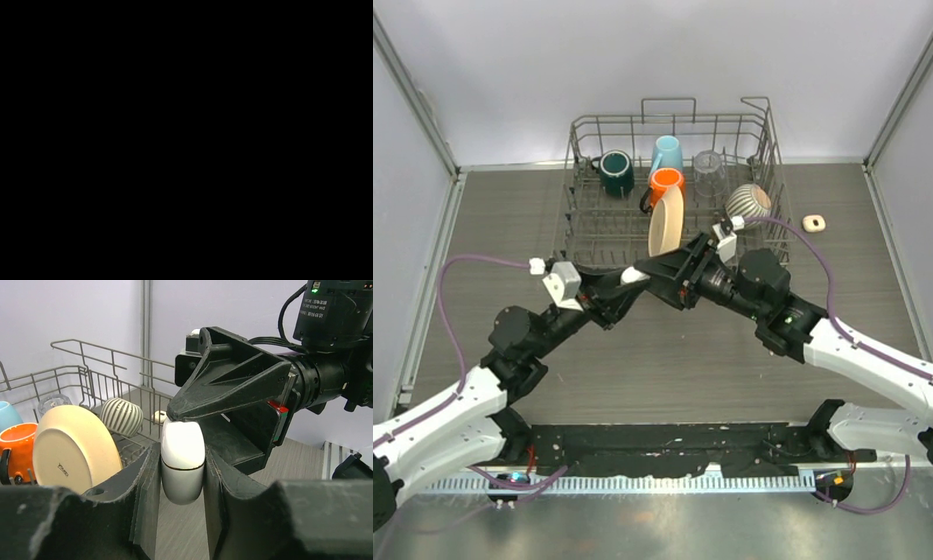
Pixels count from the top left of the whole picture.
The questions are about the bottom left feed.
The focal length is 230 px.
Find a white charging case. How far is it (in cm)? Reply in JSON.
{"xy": [182, 461], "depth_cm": 11.5}
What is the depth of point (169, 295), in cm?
79.1
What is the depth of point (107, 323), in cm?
73.3
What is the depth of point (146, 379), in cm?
96.9
